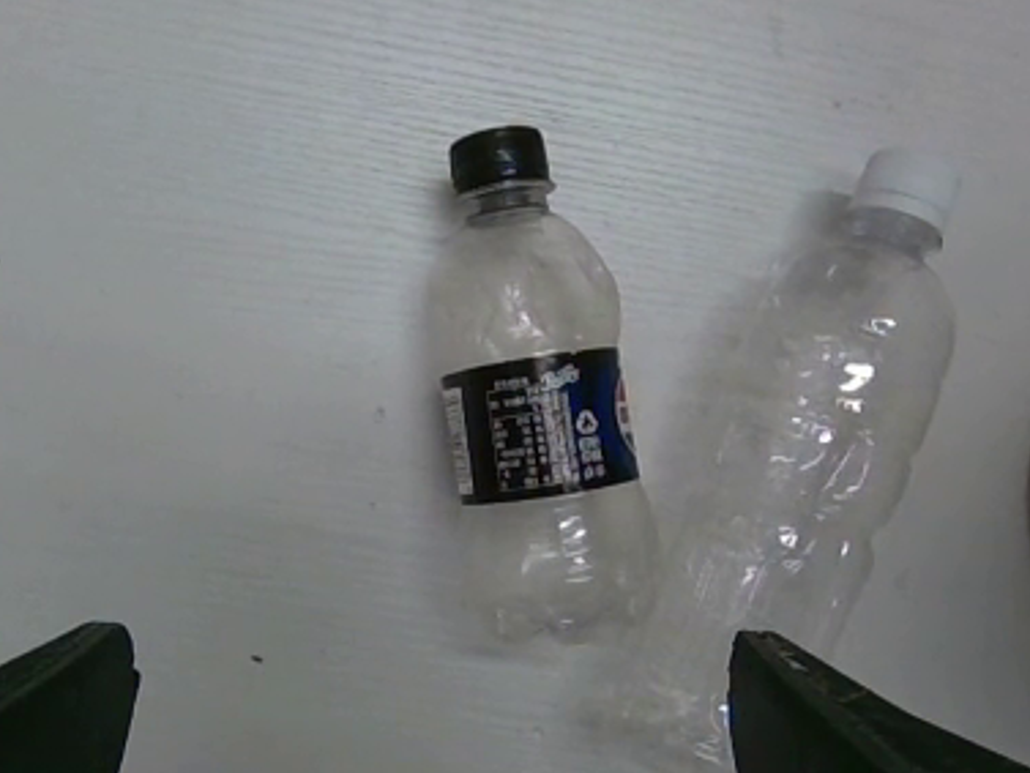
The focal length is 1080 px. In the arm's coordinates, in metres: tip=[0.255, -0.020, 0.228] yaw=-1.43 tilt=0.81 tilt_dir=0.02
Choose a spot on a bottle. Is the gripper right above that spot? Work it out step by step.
Bottle: at (523, 296)
Where the gripper would land: (368, 529)
Gap right in the image ≈ 0.044 m
Gap up in the image ≈ 0.073 m
Image right, in the arm's axes = (cos(yaw), sin(yaw)) = (cos(-1.43), sin(-1.43)) = (0.140, -0.990)
Image up, in the arm's axes = (-sin(yaw), cos(yaw)) = (0.990, 0.140)
Move = gap right × image right + gap up × image up = 0.044 × (0.140, -0.990) + 0.073 × (0.990, 0.140) = (0.078, -0.033) m
Goal = tip + move = (0.255, -0.020) + (0.078, -0.033) = (0.333, -0.053) m
Length of the move = √(0.078² + (-0.033)²) = 0.085 m
Lined up (within 0.02 m)? 0.085 ≥ 0.02, so no
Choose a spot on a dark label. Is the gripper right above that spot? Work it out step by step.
Dark label: at (534, 424)
Where the gripper would land: (368, 529)
Gap right in the image ≈ 0.045 m
Gap up in the image ≈ 0.035 m
Image right, in the arm's axes = (cos(yaw), sin(yaw)) = (cos(-1.43), sin(-1.43)) = (0.140, -0.990)
Image up, in the arm's axes = (-sin(yaw), cos(yaw)) = (0.990, 0.140)
Move = gap right × image right + gap up × image up = 0.045 × (0.140, -0.990) + 0.035 × (0.990, 0.140) = (0.041, -0.040) m
Goal = tip + move = (0.255, -0.020) + (0.041, -0.040) = (0.296, -0.060) m
Length of the move = √(0.041² + (-0.040)²) = 0.057 m
Lined up (within 0.02 m)? 0.057 ≥ 0.02, so no
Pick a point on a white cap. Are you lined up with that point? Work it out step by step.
White cap: at (911, 181)
Where the gripper would land: (368, 529)
Gap right in the image ≈ 0.166 m
Gap up in the image ≈ 0.111 m
Image right, in the arm's axes = (cos(yaw), sin(yaw)) = (cos(-1.43), sin(-1.43)) = (0.140, -0.990)
Image up, in the arm's axes = (-sin(yaw), cos(yaw)) = (0.990, 0.140)
Move = gap right × image right + gap up × image up = 0.166 × (0.140, -0.990) + 0.111 × (0.990, 0.140) = (0.133, -0.149) m
Goal = tip + move = (0.255, -0.020) + (0.133, -0.149) = (0.388, -0.169) m
Length of the move = √(0.133² + (-0.149)²) = 0.200 m
Lined up (within 0.02 m)? 0.200 ≥ 0.02, so no
